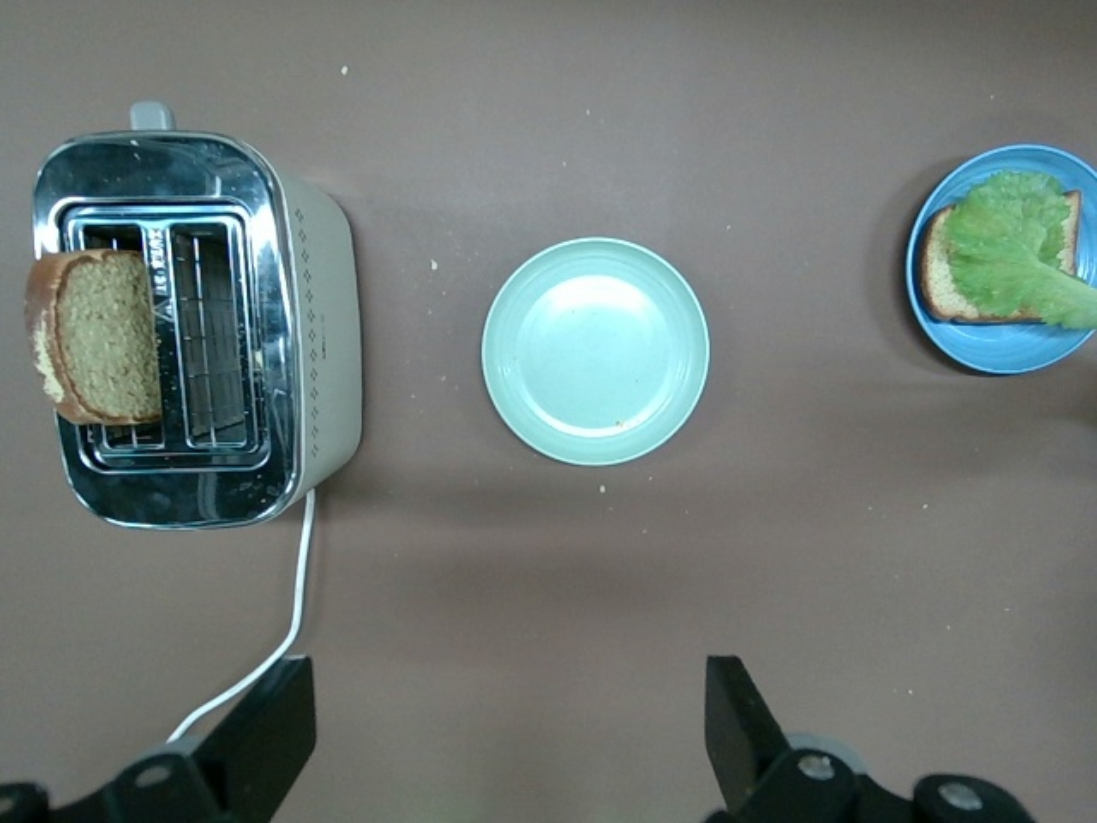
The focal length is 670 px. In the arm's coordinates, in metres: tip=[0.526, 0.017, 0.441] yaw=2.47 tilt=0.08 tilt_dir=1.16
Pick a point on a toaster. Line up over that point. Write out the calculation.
Toaster: pixel (245, 244)
Spot straight below the gripper: (532, 408)
Error right in the picture ≈ -0.170 m
Error up in the picture ≈ 0.130 m
Picture right, in the arm's axes = (cos(yaw), sin(yaw)) = (cos(2.47), sin(2.47)) = (-0.783, 0.622)
Picture up, in the arm's axes = (-sin(yaw), cos(yaw)) = (-0.622, -0.783)
Move = error right * picture right + error up * picture up = -0.170 * (-0.783, 0.622) + 0.130 * (-0.622, -0.783) = (0.052, -0.208) m
Goal = tip + move = (0.526, 0.017) + (0.052, -0.208) = (0.578, -0.191) m
Length of the move = sqrt(0.052^2 + (-0.208)^2) = 0.214 m
Lined up before moving (within 0.02 m)? 0.214 >= 0.02, so no
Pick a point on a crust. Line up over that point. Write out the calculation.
Crust: pixel (47, 275)
Spot straight below the gripper: (532, 408)
Error right in the picture ≈ -0.261 m
Error up in the picture ≈ 0.112 m
Picture right, in the arm's axes = (cos(yaw), sin(yaw)) = (cos(2.47), sin(2.47)) = (-0.783, 0.622)
Picture up, in the arm's axes = (-sin(yaw), cos(yaw)) = (-0.622, -0.783)
Move = error right * picture right + error up * picture up = -0.261 * (-0.783, 0.622) + 0.112 * (-0.622, -0.783) = (0.135, -0.250) m
Goal = tip + move = (0.526, 0.017) + (0.135, -0.250) = (0.661, -0.233) m
Length of the move = sqrt(0.135^2 + (-0.250)^2) = 0.284 m
Lined up before moving (within 0.02 m)? 0.284 >= 0.02, so no
